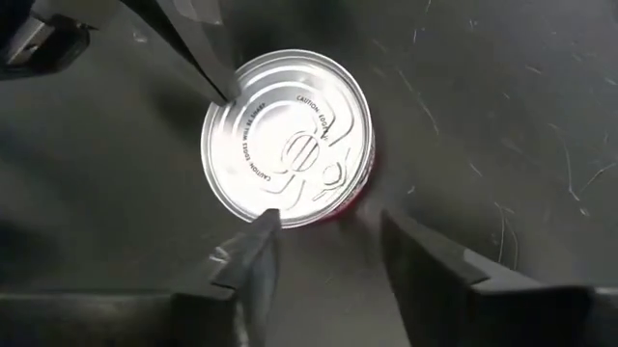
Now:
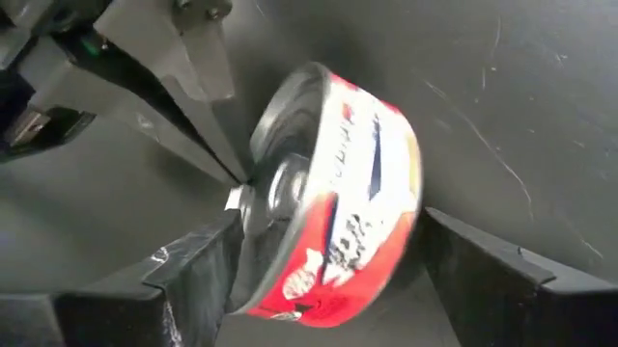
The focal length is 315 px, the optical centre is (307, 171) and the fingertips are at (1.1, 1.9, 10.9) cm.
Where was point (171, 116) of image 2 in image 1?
[165, 33]
